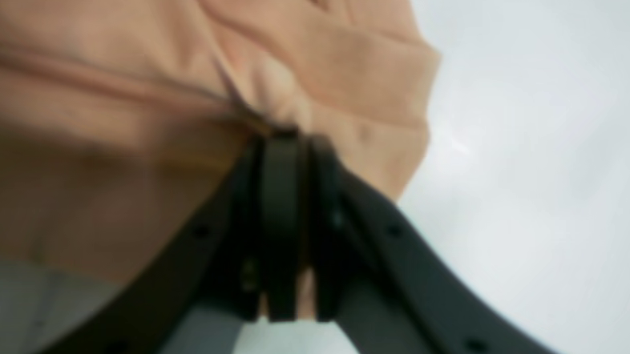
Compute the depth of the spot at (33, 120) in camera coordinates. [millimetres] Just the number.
115

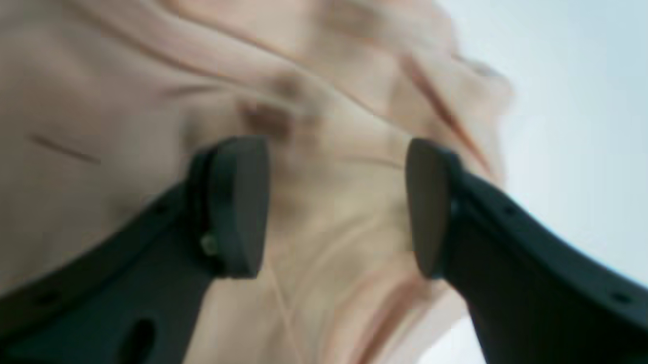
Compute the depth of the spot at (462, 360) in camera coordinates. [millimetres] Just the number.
203

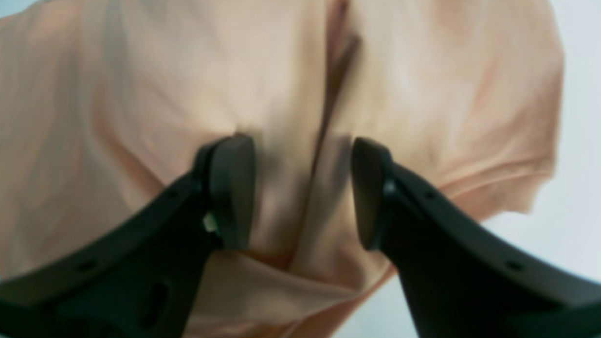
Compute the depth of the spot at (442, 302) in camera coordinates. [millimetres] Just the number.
67

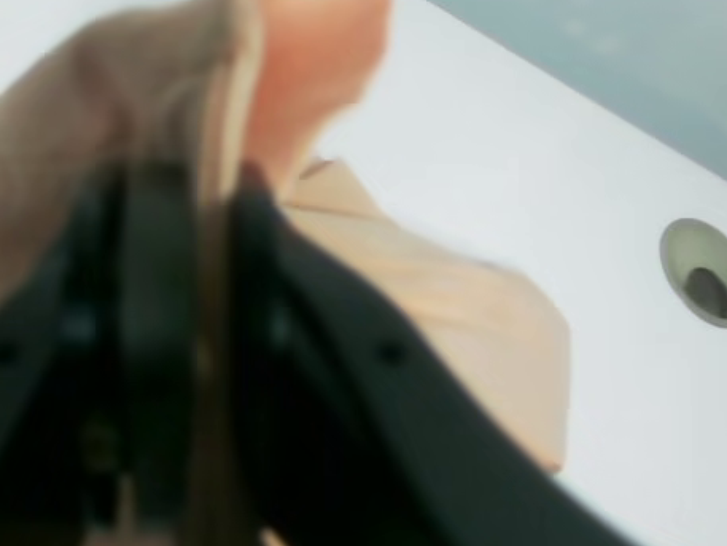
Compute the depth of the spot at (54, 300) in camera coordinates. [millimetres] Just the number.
86

